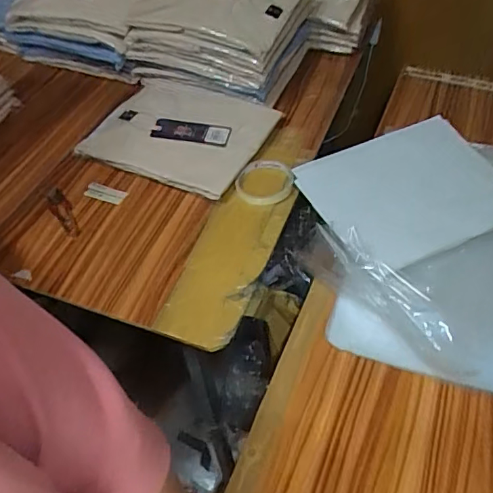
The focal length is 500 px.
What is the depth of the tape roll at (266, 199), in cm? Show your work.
Edges: (234, 182), (293, 182)
Physical size: about 8.4 cm
Apparent size = 293 - 234 = 59 px
Distance = focal length * physical size / apparent size = 500 * 8.4 / 59 = 71.2 cm
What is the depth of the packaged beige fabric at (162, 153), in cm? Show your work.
Edges: (75, 151), (281, 114)
Physical size: about 33.1 cm
Apparent size = sqrt((281 - 75)^2 + (151 - 114)^2) = 209 px
Distance = focal length * physical size / apparent size = 500 * 33.1 / 209 = 79.2 cm
